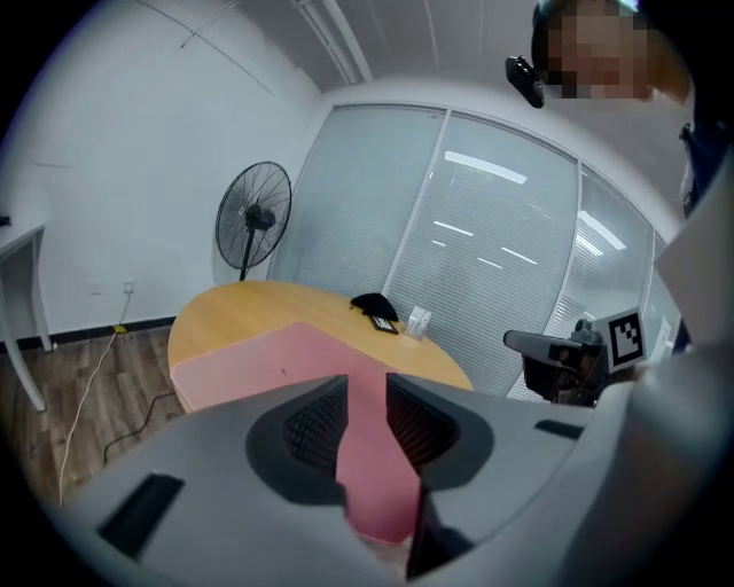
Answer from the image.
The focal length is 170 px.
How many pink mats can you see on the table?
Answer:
I can see one pink mat.
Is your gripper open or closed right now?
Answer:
My gripper is open, with a gap between its two fingers.
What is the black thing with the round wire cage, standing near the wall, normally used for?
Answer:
It is a fan, normally used to move air and cool a room.
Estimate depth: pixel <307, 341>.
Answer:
The camera is 0.434m from pixel <307, 341>.
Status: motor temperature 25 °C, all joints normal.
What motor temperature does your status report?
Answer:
The motor temperature is reported as 25 °C.
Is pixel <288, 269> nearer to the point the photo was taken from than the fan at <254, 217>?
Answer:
nope
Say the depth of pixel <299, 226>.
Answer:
Looks like 1.271m.
